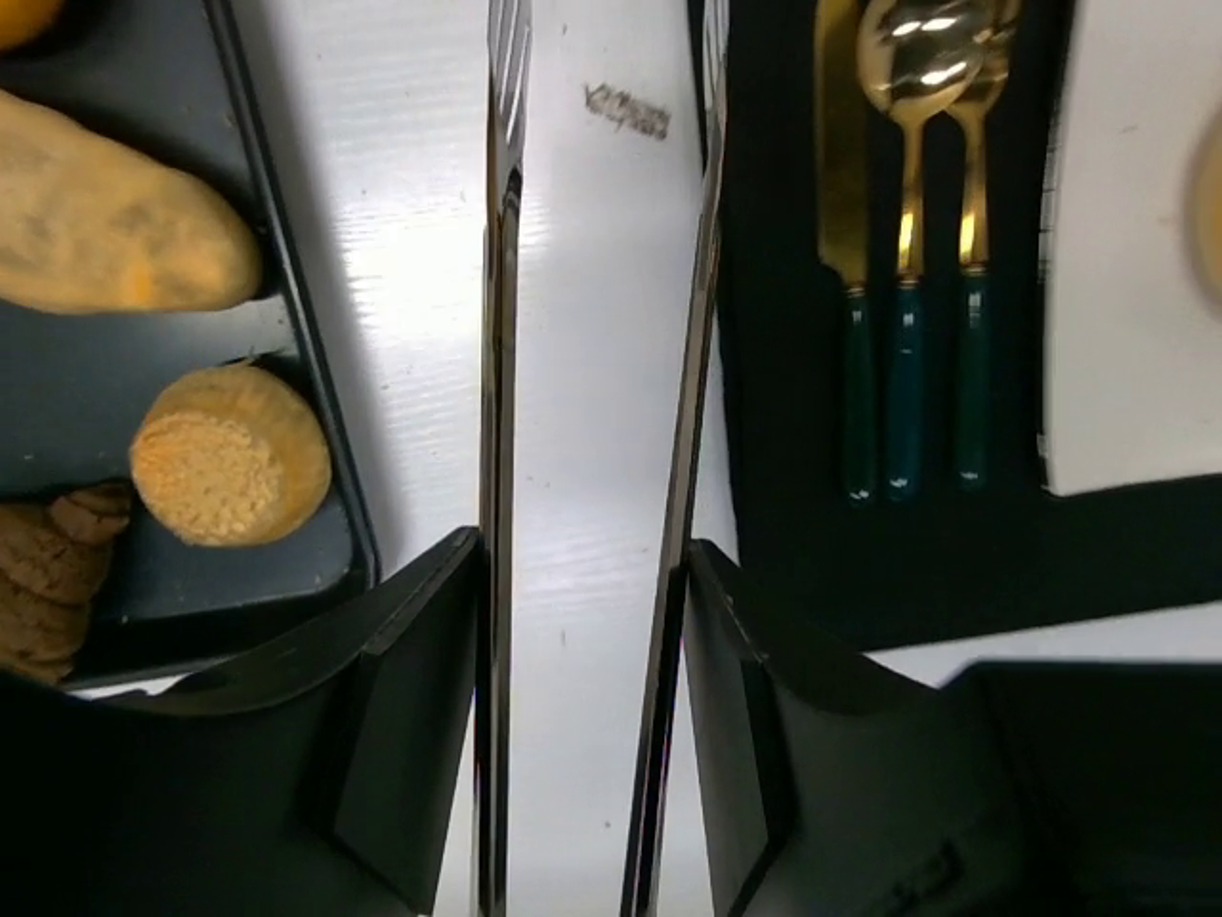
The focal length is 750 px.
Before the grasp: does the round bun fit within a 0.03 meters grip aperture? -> no
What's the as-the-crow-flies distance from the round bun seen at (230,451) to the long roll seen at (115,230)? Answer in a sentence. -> The direct distance between the round bun and the long roll works out to 0.075 meters.
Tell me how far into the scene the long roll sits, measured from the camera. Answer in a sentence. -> In this image, the depth of the long roll is roughly 0.229 meters.
